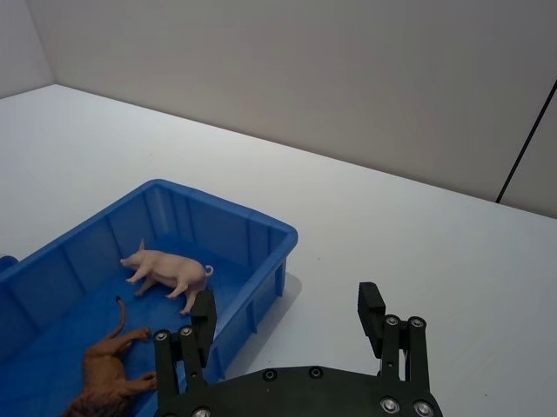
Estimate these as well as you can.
Okay, pixel (77, 32) versus pixel (80, 367): which one's closer to the camera?
Answer: pixel (80, 367)
i need the depth for pixel (282, 131)
Answer in cm. Leave out the unit.
Answer: 59.1
How far does the camera sit from pixel (322, 364) (cm)? Leave out the unit.
Answer: 28.5
